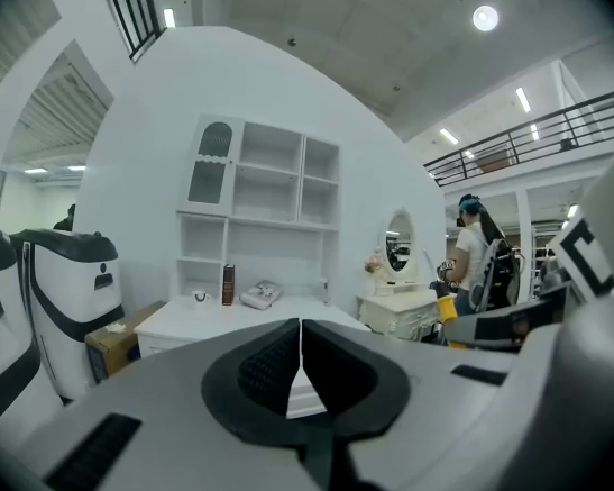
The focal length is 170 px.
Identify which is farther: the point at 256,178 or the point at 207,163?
the point at 256,178

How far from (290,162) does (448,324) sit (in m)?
1.360

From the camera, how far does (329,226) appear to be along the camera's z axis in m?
1.100

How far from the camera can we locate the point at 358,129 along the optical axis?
1.485 meters

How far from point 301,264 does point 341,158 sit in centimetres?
85.5

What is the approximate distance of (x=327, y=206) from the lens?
1.277 meters

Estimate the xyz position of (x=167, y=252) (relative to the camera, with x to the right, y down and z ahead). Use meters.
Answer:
(-0.965, 0.059, 0.975)

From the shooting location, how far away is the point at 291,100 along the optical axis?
1.237 meters

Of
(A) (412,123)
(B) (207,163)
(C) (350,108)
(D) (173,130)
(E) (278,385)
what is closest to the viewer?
(E) (278,385)

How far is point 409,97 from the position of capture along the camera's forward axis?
11.837 ft

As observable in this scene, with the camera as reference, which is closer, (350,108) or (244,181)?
(244,181)

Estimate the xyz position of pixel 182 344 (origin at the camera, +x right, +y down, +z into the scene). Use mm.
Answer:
(-461, 379, 500)

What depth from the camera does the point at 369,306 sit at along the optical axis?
1.327 metres

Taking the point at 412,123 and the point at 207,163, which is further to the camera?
the point at 412,123

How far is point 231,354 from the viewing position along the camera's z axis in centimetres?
6.4

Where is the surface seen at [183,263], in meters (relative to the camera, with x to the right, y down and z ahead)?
(-0.776, 0.123, 0.922)

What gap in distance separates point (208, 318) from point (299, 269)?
733 mm

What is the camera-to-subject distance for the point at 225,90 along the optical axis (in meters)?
1.040

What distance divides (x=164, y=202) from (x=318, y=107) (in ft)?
5.140

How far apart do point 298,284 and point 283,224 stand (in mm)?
514

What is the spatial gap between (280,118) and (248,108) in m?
0.282

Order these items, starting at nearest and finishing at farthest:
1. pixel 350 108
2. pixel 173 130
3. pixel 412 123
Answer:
1. pixel 173 130
2. pixel 350 108
3. pixel 412 123

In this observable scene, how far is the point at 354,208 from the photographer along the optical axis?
4.731 feet
